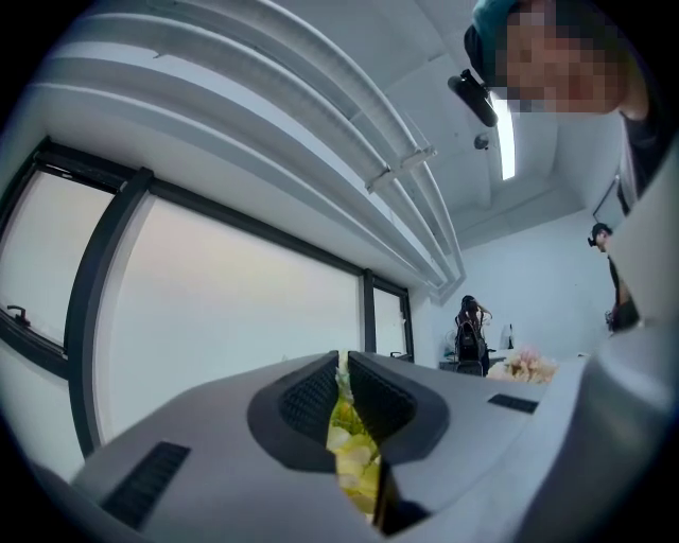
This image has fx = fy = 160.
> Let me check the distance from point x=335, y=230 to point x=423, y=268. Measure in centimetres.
154.6 cm
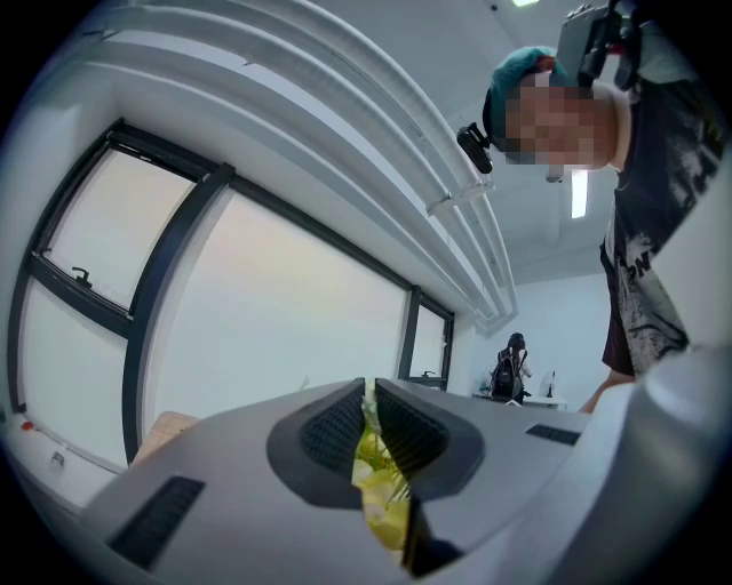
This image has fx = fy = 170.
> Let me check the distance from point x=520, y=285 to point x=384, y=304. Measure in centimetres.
275.5 cm
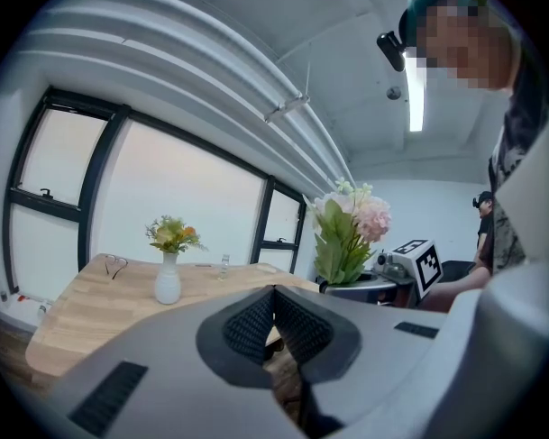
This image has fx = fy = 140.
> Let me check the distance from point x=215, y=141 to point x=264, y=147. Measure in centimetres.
46.4 cm
